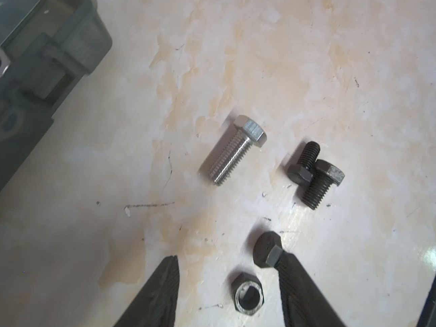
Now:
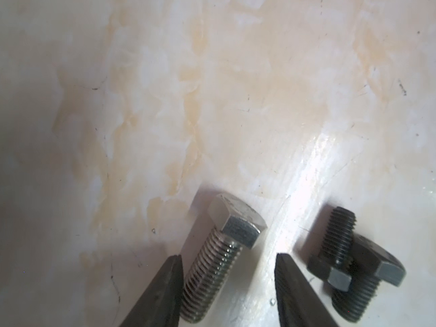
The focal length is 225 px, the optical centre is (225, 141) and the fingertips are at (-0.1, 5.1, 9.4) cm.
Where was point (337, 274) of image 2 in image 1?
[304, 171]
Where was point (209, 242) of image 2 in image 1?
[233, 138]
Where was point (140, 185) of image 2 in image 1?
[194, 107]
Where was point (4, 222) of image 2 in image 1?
[113, 113]
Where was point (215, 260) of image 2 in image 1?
[235, 148]
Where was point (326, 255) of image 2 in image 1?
[300, 163]
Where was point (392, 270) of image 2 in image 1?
[336, 171]
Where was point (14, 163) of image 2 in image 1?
[125, 81]
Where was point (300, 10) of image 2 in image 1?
[299, 27]
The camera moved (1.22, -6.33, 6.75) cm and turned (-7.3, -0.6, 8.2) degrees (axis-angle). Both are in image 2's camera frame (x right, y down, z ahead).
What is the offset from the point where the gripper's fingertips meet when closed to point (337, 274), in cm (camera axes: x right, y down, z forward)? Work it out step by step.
Same point in image 1: (304, 171)
Lens distortion: small
Without the rotation = (304, 171) rotated by (7.3, 0.6, -8.2) degrees = (308, 131)
Shift in y = 131 - 274 = -143 px
Pixels from centre = 131 - 141 = -10 px
Depth = (focal length · move down - pixels from centre · move ahead) / shift = (225 · (-6.33) - (-10) · 6.75) / (-143) = (-1424.25 - (-67.5)) / (-143) = -1356.75 / (-143) = 9.5 cm
Right of the camera ≈ 4.7 cm
Down from the camera ≈ 5.2 cm
Offset = (right, down, depth) - fingertips = (4.7, 5.2, 9.5) - (-0.1, 5.1, 9.4) = (4.8, 0.1, 0.1) cm
Between the fingers? maybe
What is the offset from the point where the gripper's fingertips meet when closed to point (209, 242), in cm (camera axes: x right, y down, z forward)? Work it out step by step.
Same point in image 1: (233, 138)
Lens distortion: small
Without the rotation = (233, 138) rotated by (7.3, 0.6, -8.2) degrees = (233, 108)
Shift in y = 108 - 242 = -134 px
Pixels from centre = 108 - 141 = -33 px
Depth = (focal length · move down - pixels from centre · move ahead) / shift = (225 · (-6.33) - (-33) · 6.75) / (-134) = (-1424.25 - (-222.75)) / (-134) = -1201.5 / (-134) = 9.0 cm
Right of the camera ≈ -0.7 cm
Down from the camera ≈ 3.8 cm
Offset = (right, down, depth) - fingertips = (-0.7, 3.8, 9.0) - (-0.1, 5.1, 9.4) = (-0.6, -1.3, -0.4) cm
Between the fingers? maybe
